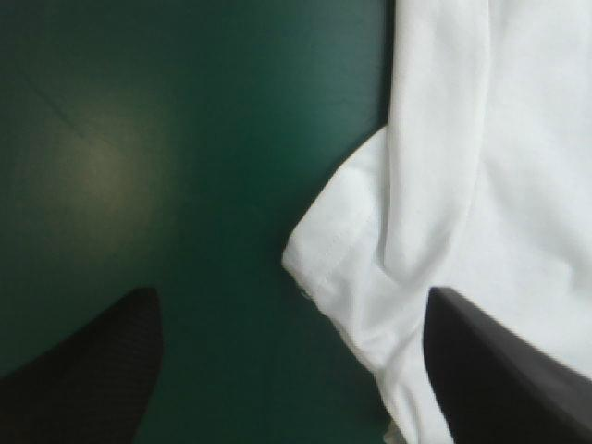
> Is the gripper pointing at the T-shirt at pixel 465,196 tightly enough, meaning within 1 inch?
no
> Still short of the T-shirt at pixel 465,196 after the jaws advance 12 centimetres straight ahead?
no
